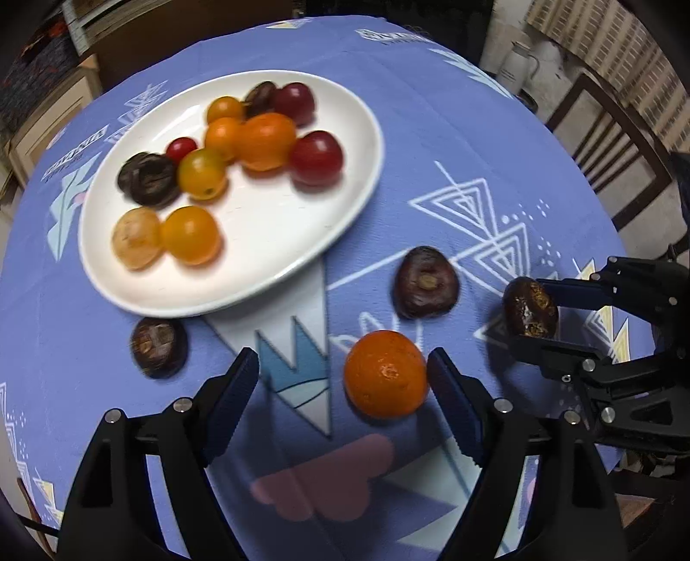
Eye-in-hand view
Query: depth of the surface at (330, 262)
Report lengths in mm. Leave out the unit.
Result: 168
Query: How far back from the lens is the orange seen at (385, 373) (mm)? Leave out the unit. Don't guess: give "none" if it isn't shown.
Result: 110
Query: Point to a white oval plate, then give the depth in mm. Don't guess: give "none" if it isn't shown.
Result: (262, 241), 163 mm
